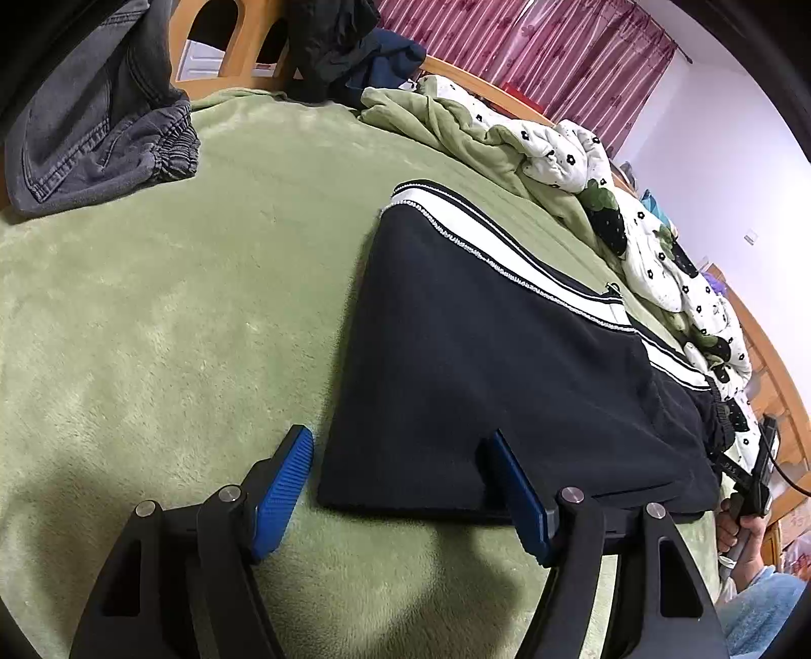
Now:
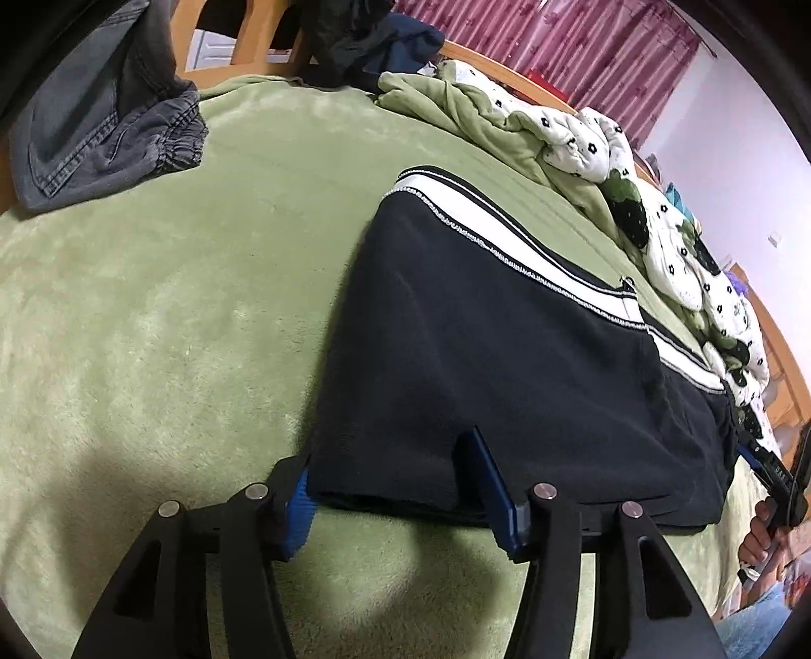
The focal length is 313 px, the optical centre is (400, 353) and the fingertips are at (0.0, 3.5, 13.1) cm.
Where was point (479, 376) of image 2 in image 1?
[488, 380]
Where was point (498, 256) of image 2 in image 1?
[494, 267]
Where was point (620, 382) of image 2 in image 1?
[615, 383]
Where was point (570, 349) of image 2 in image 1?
[565, 351]
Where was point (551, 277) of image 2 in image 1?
[543, 286]
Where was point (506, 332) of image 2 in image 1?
[507, 338]
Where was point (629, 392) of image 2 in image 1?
[623, 392]
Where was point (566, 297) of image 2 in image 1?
[559, 305]
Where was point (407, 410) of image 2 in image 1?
[430, 416]
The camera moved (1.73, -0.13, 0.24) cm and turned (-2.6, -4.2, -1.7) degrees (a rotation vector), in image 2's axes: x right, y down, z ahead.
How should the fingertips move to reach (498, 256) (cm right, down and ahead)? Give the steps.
Match in image 1: (494, 267)
Lens distortion: small
Corrected for the turn = (494, 267) rotated by (2.6, 4.2, 1.7) degrees = (524, 252)
Disparity in x = 524 - 498 = 26 px
Pixels from centre = 524 - 400 = 124 px
Depth = (focal length * move right - pixels from centre * move ahead) / disparity = (313 * 1.73 - 124 * 0.24) / 26 = (541.49 - 29.76) / 26 = 511.73 / 26 = 19.7 cm
Right of the camera ~ 6.6 cm
Down from the camera ~ -6.5 cm
From the fingertips = (right, down, depth) - fingertips = (6.6, -6.5, 19.7) - (0.0, 3.5, 13.1) = (6.6, -10.0, 6.6) cm
Is that point where the fingertips would close? no
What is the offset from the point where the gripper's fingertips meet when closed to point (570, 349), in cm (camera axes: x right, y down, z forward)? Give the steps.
Match in image 1: (565, 351)
Lens distortion: noticeable, but triangulation still works here
Corrected for the turn = (565, 351) rotated by (2.6, 4.2, 1.7) degrees = (596, 342)
Disparity in x = 596 - 570 = 26 px
Pixels from centre = 596 - 400 = 196 px
Depth = (focal length * move right - pixels from centre * move ahead) / disparity = (313 * 1.73 - 196 * 0.24) / 26 = (541.49 - 47.04) / 26 = 494.45 / 26 = 19.0 cm
Right of the camera ~ 11.5 cm
Down from the camera ~ -0.3 cm
From the fingertips = (right, down, depth) - fingertips = (11.5, -0.3, 19.0) - (0.0, 3.5, 13.1) = (11.5, -3.8, 5.9) cm
Is that point where the fingertips would close? no
